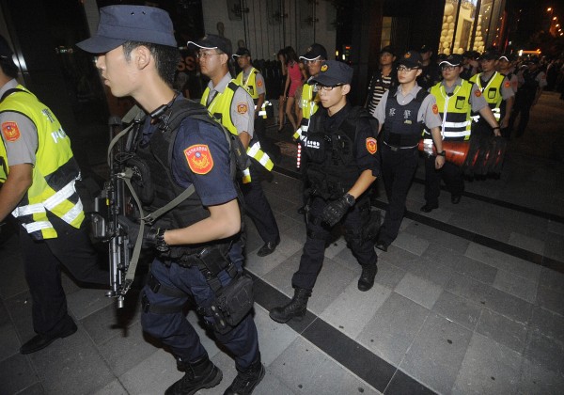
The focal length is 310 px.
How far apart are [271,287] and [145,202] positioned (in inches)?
81.5

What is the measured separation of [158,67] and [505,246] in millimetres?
4492

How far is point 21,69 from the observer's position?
482 cm

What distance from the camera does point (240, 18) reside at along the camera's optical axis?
30.8 feet

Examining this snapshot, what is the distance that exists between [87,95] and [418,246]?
314 inches

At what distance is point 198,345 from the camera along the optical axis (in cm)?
217

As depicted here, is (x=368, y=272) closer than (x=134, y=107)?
No

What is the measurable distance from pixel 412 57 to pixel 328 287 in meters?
2.85

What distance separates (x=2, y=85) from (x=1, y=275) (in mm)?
2594

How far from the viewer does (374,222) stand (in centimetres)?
297

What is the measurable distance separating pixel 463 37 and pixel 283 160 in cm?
1466

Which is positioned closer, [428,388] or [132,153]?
[132,153]

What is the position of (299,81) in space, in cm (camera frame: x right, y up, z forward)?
(49, 324, 857)

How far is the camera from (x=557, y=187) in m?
5.72

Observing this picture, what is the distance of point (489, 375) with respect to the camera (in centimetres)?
240

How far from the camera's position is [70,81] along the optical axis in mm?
6934

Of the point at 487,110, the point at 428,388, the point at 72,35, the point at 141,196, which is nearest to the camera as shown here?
the point at 141,196

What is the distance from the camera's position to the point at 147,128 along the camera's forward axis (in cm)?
173

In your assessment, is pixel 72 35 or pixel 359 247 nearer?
pixel 359 247

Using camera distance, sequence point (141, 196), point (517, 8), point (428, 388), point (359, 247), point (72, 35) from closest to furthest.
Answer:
point (141, 196), point (428, 388), point (359, 247), point (72, 35), point (517, 8)

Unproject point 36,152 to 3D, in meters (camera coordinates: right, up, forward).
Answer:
(-1.75, 0.32, 2.19)

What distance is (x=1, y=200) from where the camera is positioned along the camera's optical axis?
201 centimetres

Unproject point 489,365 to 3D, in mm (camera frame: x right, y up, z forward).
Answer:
(1676, -1357, 2480)
